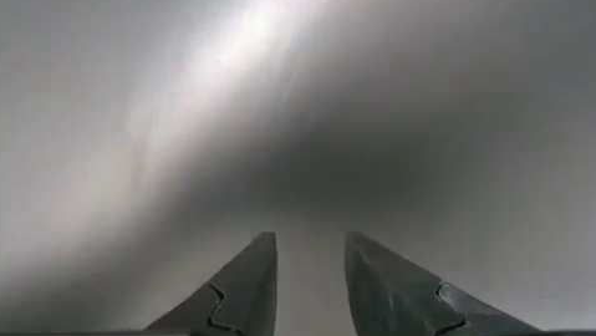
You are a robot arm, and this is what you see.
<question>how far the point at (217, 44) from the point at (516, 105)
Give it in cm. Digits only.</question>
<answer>11.2</answer>
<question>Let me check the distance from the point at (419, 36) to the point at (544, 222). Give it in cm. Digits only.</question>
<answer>8.4</answer>
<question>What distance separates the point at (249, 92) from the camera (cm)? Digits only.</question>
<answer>15.2</answer>
